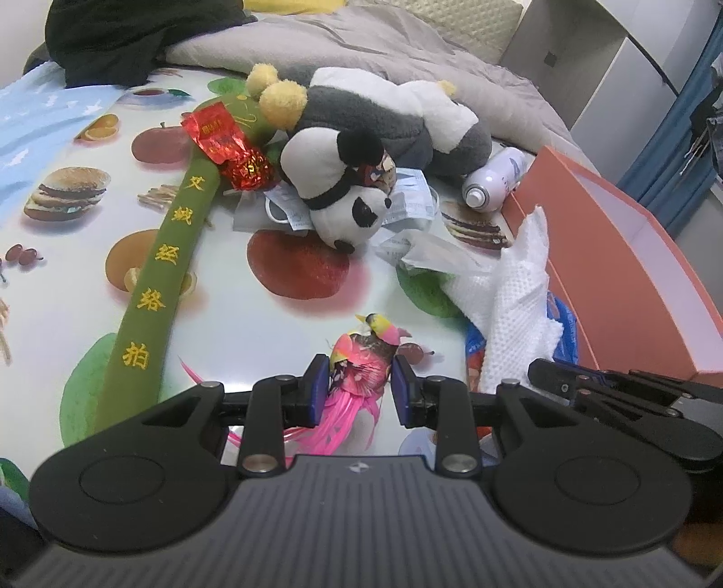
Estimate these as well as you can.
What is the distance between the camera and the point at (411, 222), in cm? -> 35.4cm.
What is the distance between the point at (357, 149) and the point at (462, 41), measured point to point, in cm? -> 189.3cm.
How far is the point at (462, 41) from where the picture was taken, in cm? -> 150.4cm.
